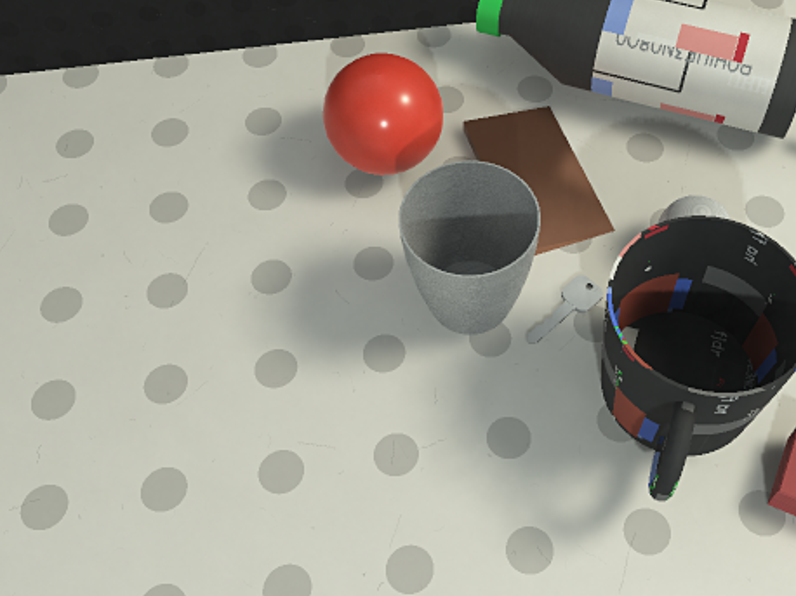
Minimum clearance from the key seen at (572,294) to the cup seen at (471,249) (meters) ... 0.014 metres
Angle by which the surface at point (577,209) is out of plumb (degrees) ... 82°
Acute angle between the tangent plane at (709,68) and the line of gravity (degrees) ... 37°
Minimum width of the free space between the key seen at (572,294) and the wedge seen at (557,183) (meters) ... 0.021 metres
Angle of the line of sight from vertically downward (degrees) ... 30°
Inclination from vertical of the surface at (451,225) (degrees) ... 10°
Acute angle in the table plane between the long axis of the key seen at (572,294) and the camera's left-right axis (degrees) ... 41°
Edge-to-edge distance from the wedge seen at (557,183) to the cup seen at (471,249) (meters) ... 0.013 metres
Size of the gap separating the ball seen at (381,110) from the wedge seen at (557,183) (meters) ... 0.020 metres
